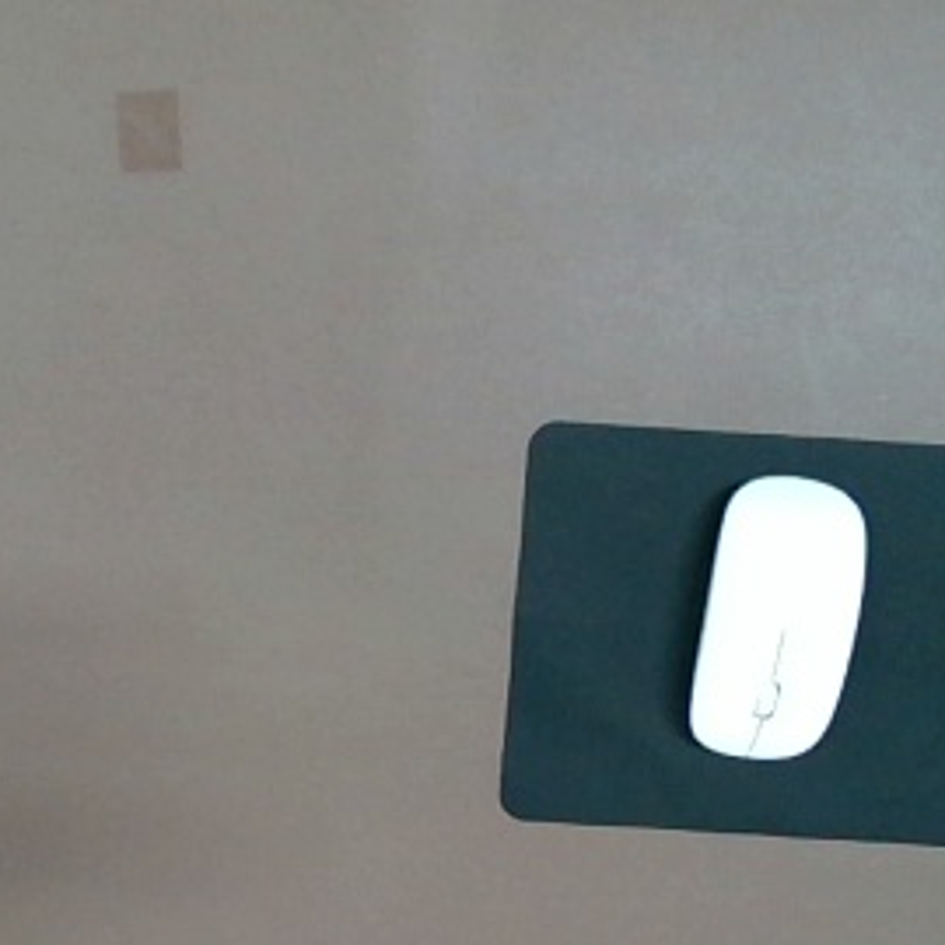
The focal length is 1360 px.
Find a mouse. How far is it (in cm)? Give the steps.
Position in the image: (789, 540)
Opposite edges: (758, 757), (804, 478)
Apparent span = √((804 − 758)² + (757 − 478)²) = 283 px
True span ≈ 11.0 cm
Distance = focal length × true span / apparent span = 1360 × 11.0 / 283 = 52.9 cm
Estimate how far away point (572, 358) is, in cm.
53.1
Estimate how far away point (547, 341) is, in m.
0.530
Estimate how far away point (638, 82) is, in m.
0.511
